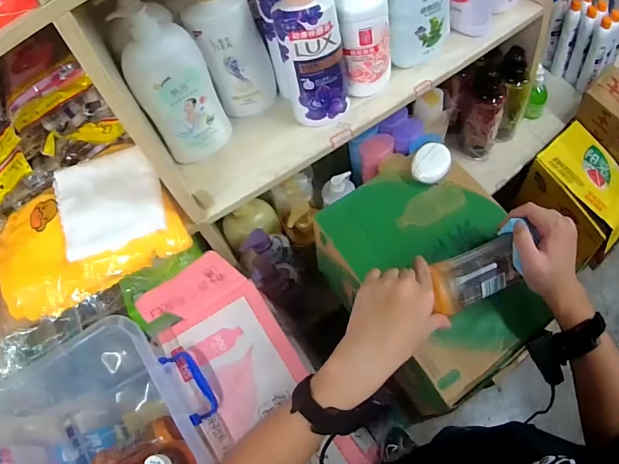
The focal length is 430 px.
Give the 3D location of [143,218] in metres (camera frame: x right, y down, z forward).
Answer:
(-0.211, -0.013, 0.518)

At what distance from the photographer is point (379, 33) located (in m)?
0.550

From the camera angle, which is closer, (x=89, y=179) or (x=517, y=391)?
(x=89, y=179)

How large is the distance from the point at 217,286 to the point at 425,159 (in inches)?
13.00

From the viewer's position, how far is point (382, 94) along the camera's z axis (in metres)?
0.640

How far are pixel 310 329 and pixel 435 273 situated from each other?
0.402m

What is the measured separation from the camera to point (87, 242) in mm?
504

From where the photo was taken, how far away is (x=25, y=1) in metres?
0.247

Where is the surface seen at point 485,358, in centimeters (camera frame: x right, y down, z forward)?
(21.3, 15.5, 46.6)

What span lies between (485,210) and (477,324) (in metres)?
0.155

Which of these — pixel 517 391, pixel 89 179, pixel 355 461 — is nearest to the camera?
pixel 355 461

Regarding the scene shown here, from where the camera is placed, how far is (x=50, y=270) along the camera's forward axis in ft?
1.647

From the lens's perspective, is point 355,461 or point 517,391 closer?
point 355,461

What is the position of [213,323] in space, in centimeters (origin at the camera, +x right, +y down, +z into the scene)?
(-12.9, 12.9, 57.2)

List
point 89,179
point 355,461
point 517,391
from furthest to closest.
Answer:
point 517,391 > point 89,179 > point 355,461

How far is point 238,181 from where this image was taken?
0.606m

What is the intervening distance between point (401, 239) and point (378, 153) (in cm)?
29.0

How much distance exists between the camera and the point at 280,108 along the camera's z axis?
2.138 ft

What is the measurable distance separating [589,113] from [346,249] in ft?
2.739

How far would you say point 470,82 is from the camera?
0.903 meters

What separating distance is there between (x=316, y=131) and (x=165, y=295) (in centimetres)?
32.2

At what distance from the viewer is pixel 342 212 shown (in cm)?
57.0
